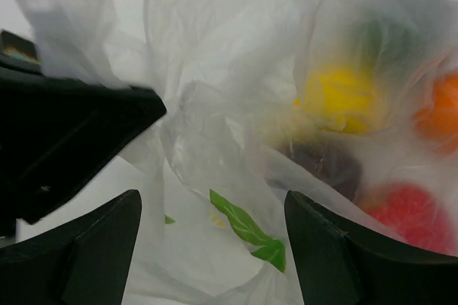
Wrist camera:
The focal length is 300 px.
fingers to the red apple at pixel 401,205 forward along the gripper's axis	49 mm
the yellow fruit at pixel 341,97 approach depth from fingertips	144 mm
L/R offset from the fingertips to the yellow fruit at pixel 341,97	right by 122 mm
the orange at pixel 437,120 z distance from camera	256 mm
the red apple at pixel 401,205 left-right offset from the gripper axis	right by 157 mm
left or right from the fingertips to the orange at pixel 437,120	right
